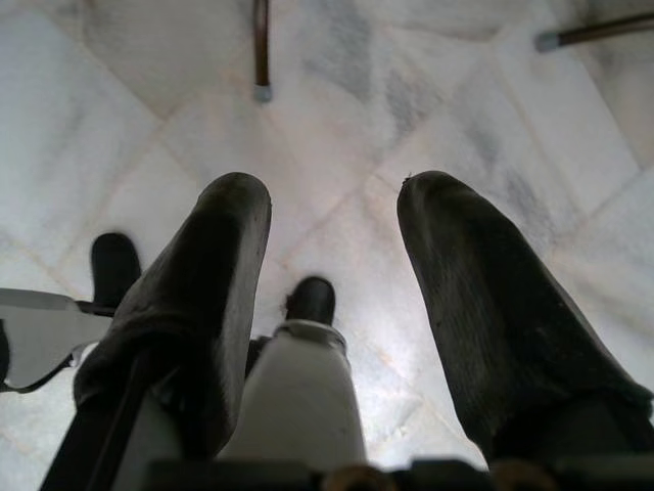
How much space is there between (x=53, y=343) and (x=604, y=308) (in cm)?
75.1

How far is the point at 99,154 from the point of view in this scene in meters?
0.62

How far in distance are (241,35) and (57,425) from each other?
0.67m

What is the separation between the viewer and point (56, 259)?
63.2 centimetres

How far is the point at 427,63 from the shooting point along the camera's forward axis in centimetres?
62.7

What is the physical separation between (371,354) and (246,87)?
45.1 centimetres

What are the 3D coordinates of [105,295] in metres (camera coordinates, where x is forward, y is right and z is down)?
(0.604, -0.323, 0.087)

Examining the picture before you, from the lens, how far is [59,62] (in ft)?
2.03

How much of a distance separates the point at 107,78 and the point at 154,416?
68.1cm

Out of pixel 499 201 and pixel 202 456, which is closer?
pixel 202 456

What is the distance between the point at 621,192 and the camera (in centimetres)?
64.1

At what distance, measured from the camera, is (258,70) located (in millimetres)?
579

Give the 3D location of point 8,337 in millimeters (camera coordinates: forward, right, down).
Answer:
(371, -287, 92)

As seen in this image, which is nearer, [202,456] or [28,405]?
[202,456]

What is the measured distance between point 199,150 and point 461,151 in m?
0.40

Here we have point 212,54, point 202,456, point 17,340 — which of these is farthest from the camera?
point 212,54

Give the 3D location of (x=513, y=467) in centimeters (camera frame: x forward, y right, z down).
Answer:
(6.1, 2.8, 3.5)

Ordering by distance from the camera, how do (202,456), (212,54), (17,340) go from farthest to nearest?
(212,54), (17,340), (202,456)

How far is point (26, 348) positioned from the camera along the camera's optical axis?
1.250ft

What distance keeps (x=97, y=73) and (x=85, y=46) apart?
4.3 cm

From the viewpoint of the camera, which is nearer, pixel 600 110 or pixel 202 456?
pixel 202 456

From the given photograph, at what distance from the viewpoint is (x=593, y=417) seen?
0.227 ft

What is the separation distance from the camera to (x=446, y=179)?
90 mm
